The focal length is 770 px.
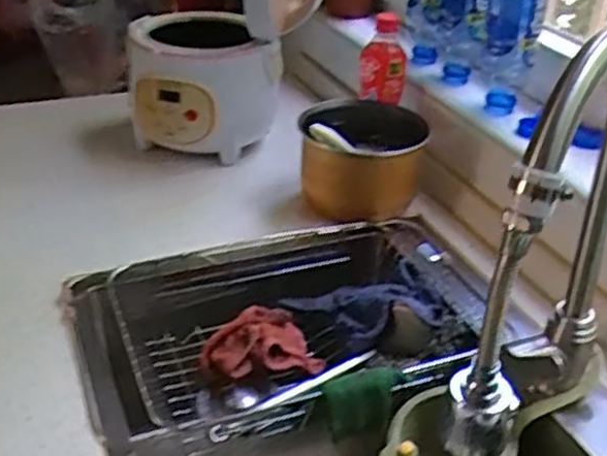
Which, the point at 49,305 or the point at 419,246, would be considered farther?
the point at 419,246

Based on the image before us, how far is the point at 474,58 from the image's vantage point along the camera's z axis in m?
0.967

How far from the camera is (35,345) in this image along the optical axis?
729mm

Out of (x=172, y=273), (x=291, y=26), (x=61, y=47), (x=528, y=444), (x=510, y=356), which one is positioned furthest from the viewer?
(x=61, y=47)

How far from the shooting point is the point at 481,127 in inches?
37.03

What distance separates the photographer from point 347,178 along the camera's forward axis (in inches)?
34.93

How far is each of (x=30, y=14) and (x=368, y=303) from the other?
72.7 cm

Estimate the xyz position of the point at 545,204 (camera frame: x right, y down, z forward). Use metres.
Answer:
(0.142, -0.014, 0.447)

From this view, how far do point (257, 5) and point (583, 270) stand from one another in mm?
511

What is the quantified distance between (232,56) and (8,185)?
32.4 cm

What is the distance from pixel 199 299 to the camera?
0.874 m

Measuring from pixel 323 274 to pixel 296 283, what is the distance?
0.110ft

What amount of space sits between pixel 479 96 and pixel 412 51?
16.2 centimetres

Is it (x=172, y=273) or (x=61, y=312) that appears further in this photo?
(x=172, y=273)

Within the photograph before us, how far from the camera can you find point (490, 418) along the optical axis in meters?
0.523

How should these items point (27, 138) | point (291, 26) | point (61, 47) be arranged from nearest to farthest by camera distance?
point (291, 26) → point (27, 138) → point (61, 47)

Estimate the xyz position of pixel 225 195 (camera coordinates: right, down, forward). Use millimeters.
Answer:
(-102, -43, 1003)

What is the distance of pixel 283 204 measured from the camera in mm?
994

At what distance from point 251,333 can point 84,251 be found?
305 mm

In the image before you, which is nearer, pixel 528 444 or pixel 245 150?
pixel 528 444

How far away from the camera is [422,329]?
80.5 centimetres

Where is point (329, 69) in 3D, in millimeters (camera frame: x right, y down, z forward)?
(44, -266, 1274)

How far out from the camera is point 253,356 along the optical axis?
2.506 feet
